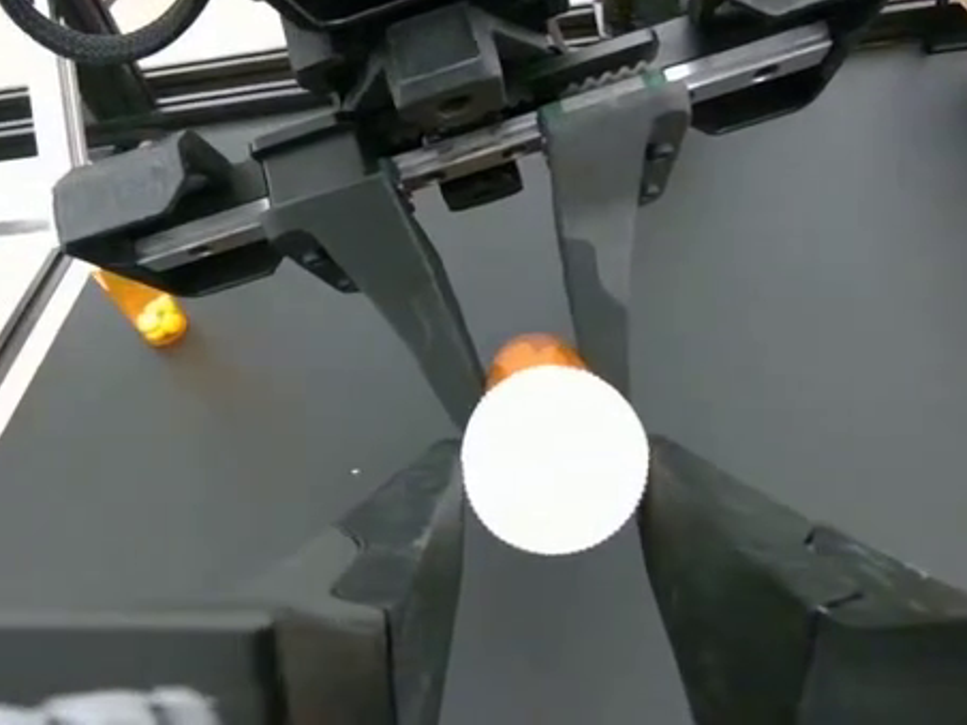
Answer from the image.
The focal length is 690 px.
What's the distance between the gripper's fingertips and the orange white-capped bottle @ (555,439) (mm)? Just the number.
15
